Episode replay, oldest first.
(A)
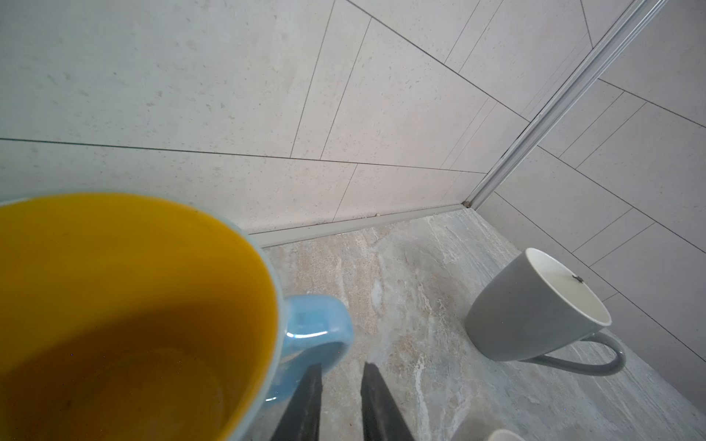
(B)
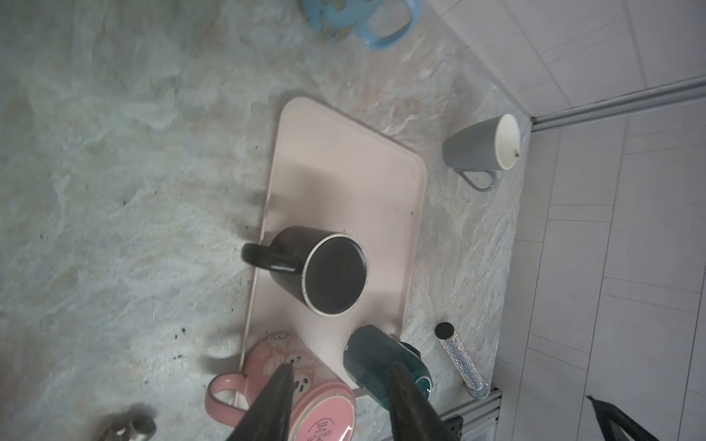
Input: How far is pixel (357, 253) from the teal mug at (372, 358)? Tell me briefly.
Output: Estimated: 16.6 centimeters.
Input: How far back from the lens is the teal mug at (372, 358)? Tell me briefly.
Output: About 34.0 centimeters from the camera.
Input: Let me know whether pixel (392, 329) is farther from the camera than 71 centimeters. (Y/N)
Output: N
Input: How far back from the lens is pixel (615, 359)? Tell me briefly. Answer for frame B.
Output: Maybe 55.3 centimeters.
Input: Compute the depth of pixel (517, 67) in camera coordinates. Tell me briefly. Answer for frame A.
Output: 36.6 centimeters or so.
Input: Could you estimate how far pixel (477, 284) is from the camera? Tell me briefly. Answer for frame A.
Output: That's 36.7 centimeters.
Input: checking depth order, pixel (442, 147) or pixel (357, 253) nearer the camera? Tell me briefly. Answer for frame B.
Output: Looks like pixel (357, 253).
